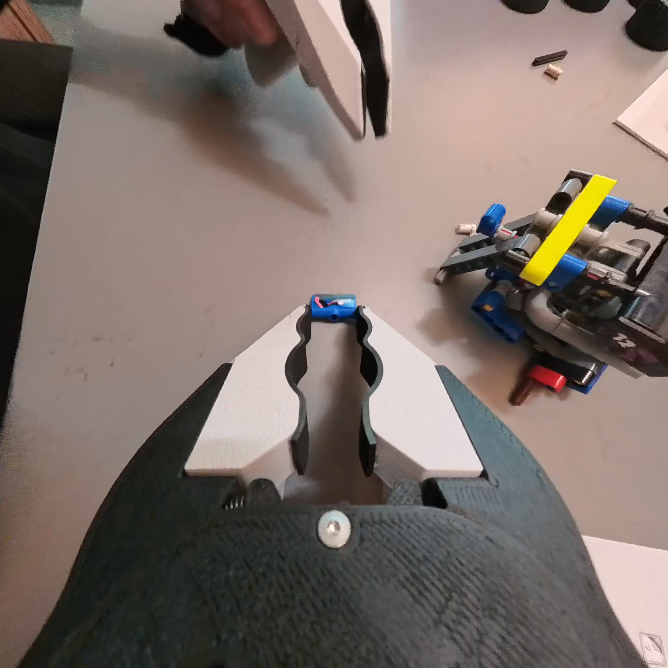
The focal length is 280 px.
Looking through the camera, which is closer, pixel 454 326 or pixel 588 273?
pixel 588 273

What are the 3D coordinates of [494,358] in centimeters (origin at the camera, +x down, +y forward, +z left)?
(1.4, 15.6, -8.9)

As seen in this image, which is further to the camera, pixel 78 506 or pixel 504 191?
pixel 504 191

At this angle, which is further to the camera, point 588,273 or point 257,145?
point 257,145

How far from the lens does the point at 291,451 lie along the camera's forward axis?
2.82 inches

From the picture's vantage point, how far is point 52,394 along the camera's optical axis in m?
0.135

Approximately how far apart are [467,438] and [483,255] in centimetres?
9.9

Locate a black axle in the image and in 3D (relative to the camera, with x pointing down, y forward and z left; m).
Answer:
(549, 57), at (-0.220, 0.224, -0.172)

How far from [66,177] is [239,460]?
0.698 feet

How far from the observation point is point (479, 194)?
0.186 meters

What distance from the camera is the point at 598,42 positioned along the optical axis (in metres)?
0.238

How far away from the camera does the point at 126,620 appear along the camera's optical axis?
0.131 ft

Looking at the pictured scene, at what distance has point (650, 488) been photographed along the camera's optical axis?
14.1cm

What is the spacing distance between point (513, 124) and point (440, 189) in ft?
0.284

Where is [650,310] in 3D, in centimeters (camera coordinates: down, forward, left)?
(-0.8, 9.1, -10.3)

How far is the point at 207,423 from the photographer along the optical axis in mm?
73

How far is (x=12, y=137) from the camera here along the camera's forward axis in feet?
0.553

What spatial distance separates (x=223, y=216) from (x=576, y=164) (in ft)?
0.805
